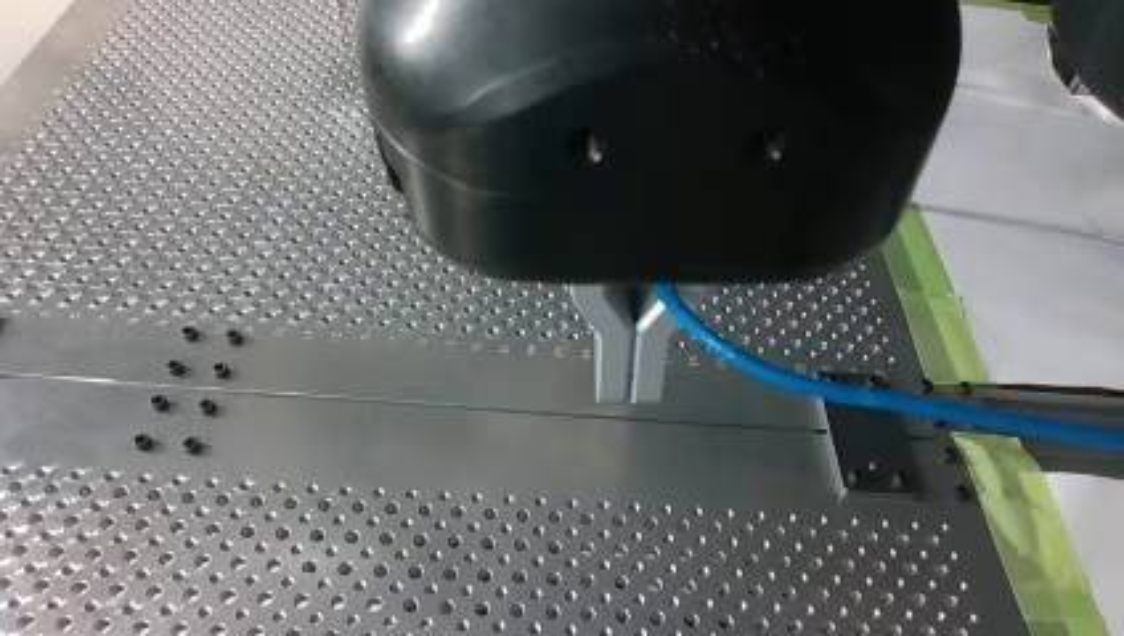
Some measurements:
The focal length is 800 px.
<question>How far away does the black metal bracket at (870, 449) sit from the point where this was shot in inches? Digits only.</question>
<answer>21.7</answer>
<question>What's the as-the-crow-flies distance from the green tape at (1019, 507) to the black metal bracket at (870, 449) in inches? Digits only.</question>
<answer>3.9</answer>
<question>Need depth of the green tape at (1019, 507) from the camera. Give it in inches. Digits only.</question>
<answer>20.9</answer>
